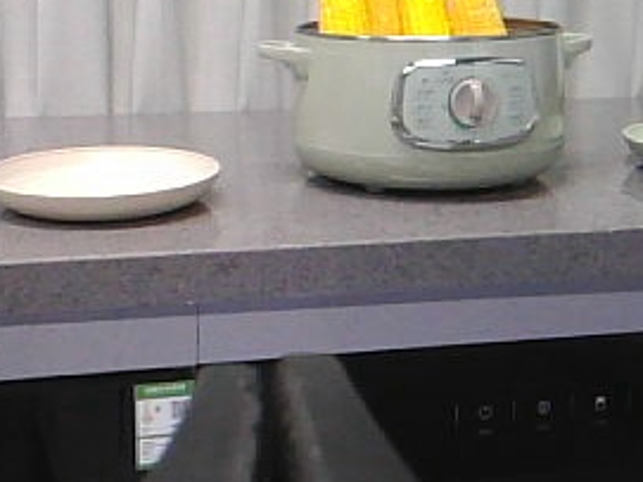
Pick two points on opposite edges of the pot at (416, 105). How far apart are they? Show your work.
True size ≈ 22.2 cm
Edges: (296, 108), (559, 102)
Size in pixels = sqrt((559 - 296)^2 + (108 - 102)^2) = 263 px
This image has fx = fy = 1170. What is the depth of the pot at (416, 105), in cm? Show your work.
Distance from the camera = focal length * true size / size in pixels = 1170 * 22.2 / 263 = 98.8 cm
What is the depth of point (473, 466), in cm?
91.1
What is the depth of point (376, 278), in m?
0.856
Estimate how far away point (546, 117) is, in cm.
97.6
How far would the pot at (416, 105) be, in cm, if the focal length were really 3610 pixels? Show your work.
Distance from the camera = focal length * true size / size in pixels = 3610 * 22.2 / 263 = 304.7 cm
